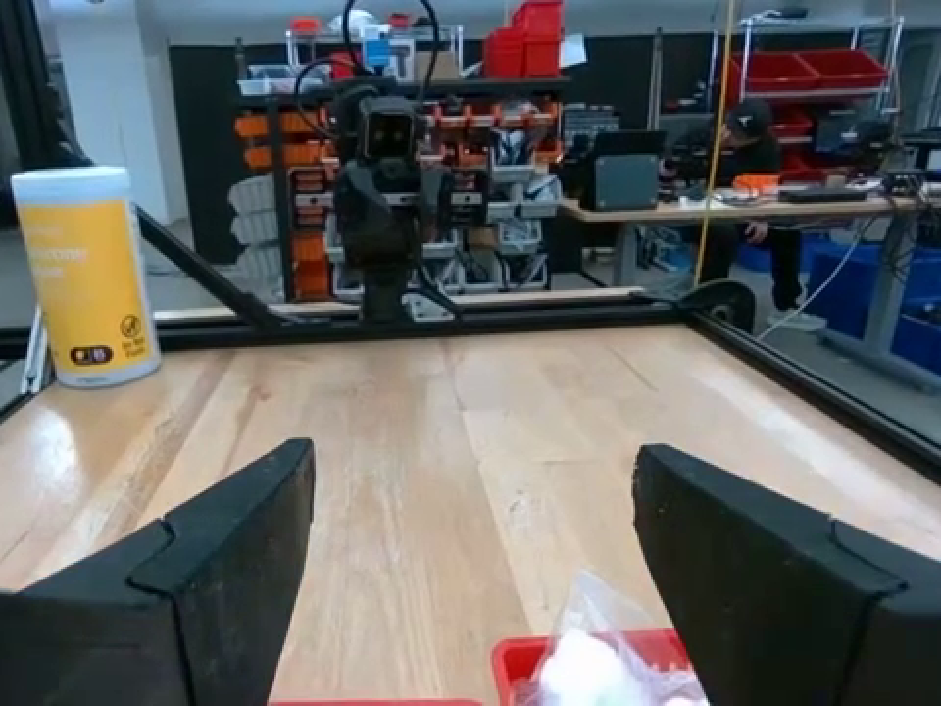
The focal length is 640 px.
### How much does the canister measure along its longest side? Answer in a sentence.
Tip to tip, the canister measures about 187 mm.

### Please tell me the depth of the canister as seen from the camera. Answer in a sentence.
From where the picture was taken, the canister is about 535 mm away.

